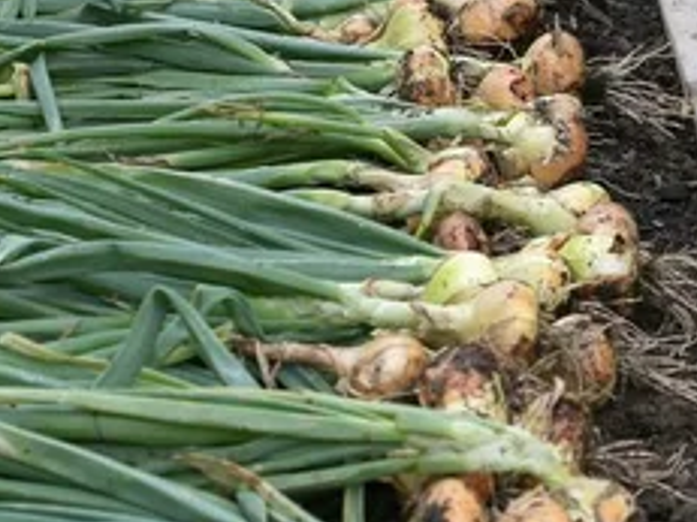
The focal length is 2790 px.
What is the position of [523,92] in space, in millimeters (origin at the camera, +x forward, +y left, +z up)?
(3554, -222, 215)

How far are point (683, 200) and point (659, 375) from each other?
0.46 metres

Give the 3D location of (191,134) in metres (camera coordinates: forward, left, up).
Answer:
(3.31, 0.19, 0.15)

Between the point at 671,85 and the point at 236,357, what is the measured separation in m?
1.10

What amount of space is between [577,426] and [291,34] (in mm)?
789

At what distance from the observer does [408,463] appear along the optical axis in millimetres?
2887

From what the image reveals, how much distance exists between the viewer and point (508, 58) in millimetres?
3732

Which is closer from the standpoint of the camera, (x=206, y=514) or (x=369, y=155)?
(x=206, y=514)

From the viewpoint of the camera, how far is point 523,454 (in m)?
2.92

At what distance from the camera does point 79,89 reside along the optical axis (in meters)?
3.46

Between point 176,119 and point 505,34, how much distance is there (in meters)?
0.57

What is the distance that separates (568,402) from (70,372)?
1.80 ft

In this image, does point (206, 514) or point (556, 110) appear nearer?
point (206, 514)

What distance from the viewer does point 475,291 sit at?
123 inches

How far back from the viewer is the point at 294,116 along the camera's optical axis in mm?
3321

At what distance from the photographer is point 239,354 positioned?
10.0 ft

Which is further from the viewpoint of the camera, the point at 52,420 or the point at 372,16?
the point at 372,16

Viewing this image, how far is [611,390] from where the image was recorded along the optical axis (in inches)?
126

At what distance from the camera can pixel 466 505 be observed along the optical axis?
284cm

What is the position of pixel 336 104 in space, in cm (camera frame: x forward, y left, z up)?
(337, 1, 19)

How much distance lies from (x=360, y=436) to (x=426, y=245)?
1.16 feet
